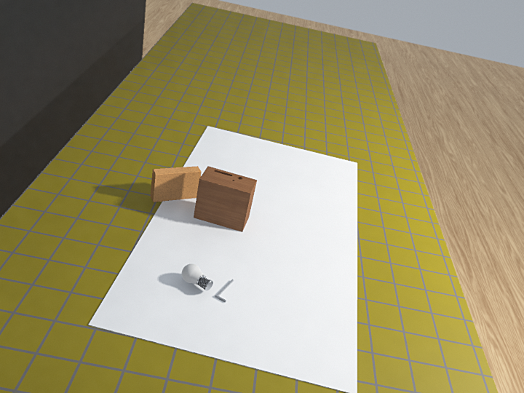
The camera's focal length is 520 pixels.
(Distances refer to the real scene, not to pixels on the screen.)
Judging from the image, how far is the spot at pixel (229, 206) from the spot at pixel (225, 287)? ~15 cm
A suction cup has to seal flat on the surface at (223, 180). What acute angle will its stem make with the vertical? ~0 degrees
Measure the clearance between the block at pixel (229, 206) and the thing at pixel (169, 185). ~2 cm
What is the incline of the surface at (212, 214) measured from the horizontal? ~90 degrees
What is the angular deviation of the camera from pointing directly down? ~57 degrees
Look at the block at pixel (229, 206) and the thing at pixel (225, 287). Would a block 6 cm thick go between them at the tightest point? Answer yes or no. yes
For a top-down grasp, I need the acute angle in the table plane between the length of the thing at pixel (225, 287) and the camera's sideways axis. ~61 degrees
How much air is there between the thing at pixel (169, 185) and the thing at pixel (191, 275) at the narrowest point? ~18 cm
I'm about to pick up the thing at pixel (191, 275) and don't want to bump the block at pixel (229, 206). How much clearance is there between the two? ~13 cm
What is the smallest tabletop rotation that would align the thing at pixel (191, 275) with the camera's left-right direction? ~36 degrees
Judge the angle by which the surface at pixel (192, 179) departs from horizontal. ~90 degrees
